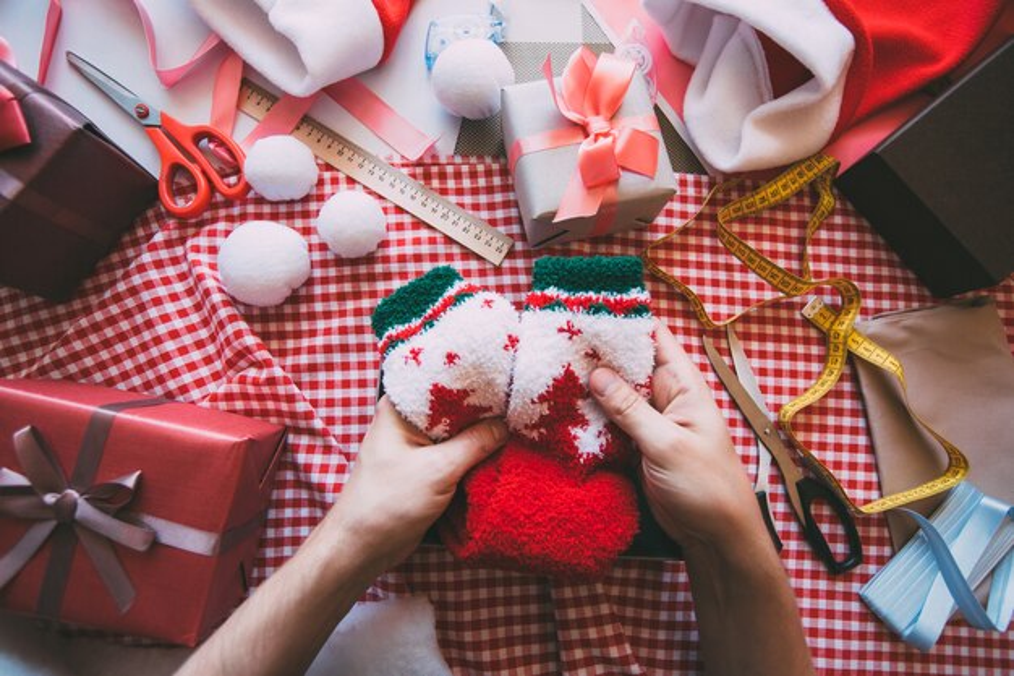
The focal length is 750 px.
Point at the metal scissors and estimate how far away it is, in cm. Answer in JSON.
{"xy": [794, 475], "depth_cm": 51.0}
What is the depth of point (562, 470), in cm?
42.0
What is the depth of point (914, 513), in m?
0.497
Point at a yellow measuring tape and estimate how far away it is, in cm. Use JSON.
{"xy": [815, 313], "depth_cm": 52.7}
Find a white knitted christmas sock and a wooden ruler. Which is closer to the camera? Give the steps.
White knitted christmas sock: pixel (574, 349), depth ≈ 41.3 cm
Wooden ruler: pixel (386, 180), depth ≈ 52.7 cm
Depths: 41.3 < 52.7
Closer: white knitted christmas sock
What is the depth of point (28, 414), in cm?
43.5
